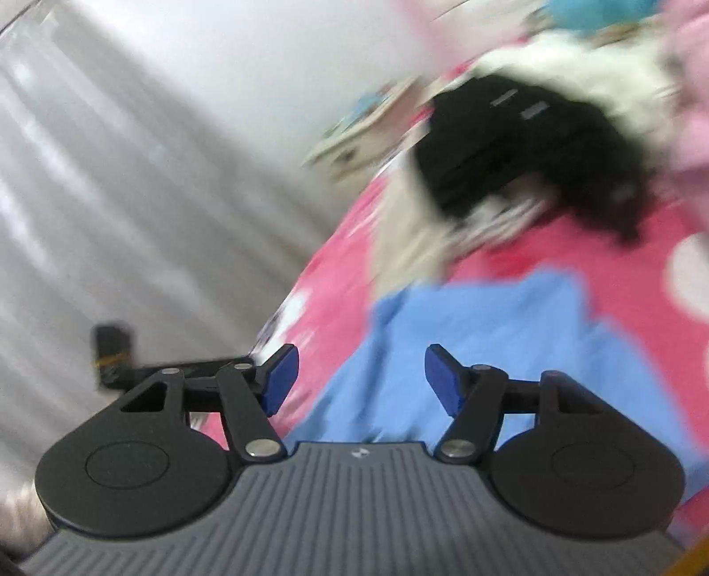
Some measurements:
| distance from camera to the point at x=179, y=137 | 119 centimeters |
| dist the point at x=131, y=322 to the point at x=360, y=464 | 149 centimeters |
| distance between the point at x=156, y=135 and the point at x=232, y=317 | 91 centimeters |
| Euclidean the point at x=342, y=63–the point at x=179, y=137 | 80 centimeters |
